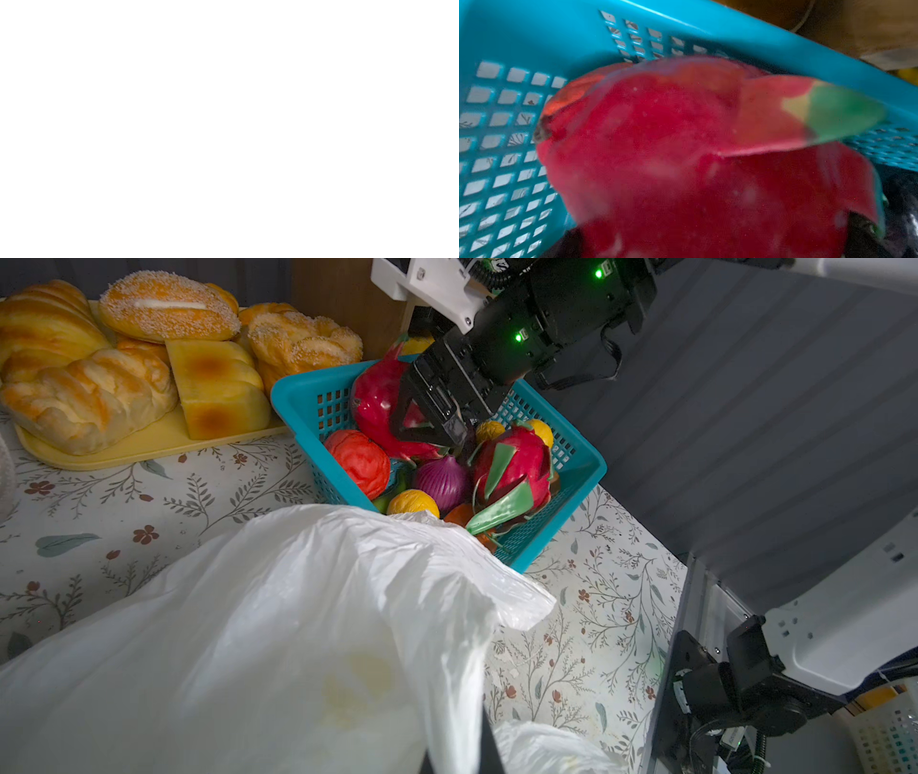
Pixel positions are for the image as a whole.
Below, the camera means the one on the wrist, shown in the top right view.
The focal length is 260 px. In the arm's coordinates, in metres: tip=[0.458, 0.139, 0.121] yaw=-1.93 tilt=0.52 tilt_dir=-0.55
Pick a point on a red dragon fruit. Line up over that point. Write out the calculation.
Red dragon fruit: at (701, 169)
Going straight down, the gripper lands at: (715, 242)
Offset right in the picture ≈ -0.007 m
Offset up in the picture ≈ 0.032 m
Picture right, in the arm's axes = (cos(yaw), sin(yaw)) = (cos(-1.93), sin(-1.93)) = (-0.352, -0.936)
Picture up, in the arm's axes = (-sin(yaw), cos(yaw)) = (0.936, -0.352)
Move = offset right * picture right + offset up * picture up = -0.007 * (-0.352, -0.936) + 0.032 * (0.936, -0.352) = (0.032, -0.005) m
Goal = tip + move = (0.458, 0.139) + (0.032, -0.005) = (0.490, 0.134) m
Length of the move = sqrt(0.032^2 + (-0.005)^2) = 0.032 m
Lined up already (within 0.02 m)? 0.032 >= 0.02, so no
